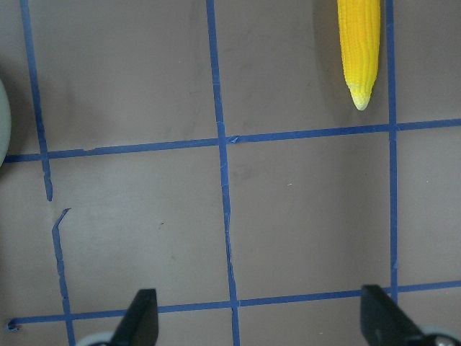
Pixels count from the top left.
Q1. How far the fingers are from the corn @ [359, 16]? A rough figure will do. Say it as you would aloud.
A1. thirty-seven centimetres

